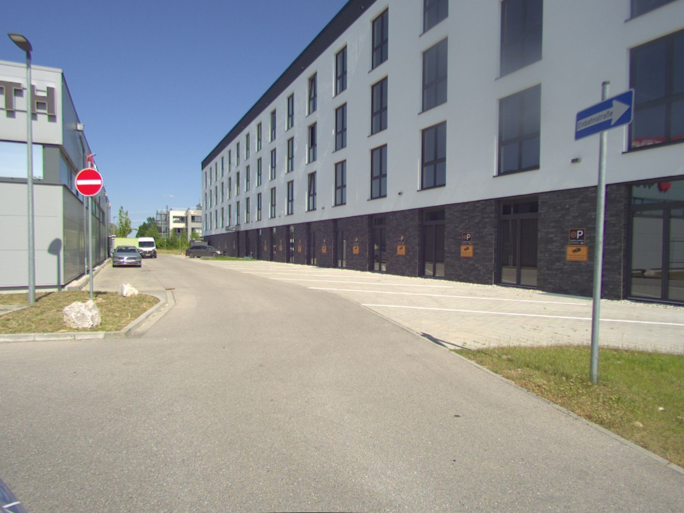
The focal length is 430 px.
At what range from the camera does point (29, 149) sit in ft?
29.8

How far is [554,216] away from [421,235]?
20.5ft

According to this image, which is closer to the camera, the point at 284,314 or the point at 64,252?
the point at 284,314

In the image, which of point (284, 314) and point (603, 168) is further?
point (603, 168)

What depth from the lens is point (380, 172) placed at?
2118 cm

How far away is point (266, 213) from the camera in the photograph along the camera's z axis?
36953 mm

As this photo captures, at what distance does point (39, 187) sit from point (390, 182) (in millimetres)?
13806

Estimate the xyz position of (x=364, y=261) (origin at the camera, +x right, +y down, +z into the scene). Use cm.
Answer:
(111, 24, 2209)

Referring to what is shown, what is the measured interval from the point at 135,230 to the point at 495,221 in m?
52.0

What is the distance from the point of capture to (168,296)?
38.6 feet

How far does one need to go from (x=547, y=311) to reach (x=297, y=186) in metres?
23.5

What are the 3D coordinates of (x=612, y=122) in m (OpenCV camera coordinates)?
(2.56, -1.24, 4.22)

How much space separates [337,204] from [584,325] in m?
18.8

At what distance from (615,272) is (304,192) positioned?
68.2ft

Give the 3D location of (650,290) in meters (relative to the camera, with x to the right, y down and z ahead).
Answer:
(7.58, 0.82, 11.04)

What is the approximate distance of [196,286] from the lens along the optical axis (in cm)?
1516

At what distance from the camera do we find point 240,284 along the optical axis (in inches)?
605

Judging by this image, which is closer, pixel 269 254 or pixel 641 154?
pixel 641 154

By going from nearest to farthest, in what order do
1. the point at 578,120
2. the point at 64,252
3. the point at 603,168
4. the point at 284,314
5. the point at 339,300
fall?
the point at 578,120 → the point at 284,314 → the point at 339,300 → the point at 603,168 → the point at 64,252

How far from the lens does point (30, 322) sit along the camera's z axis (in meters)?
6.73

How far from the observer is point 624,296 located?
1113 centimetres

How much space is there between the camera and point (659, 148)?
10403 mm

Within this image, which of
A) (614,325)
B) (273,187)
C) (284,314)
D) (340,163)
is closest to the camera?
(614,325)
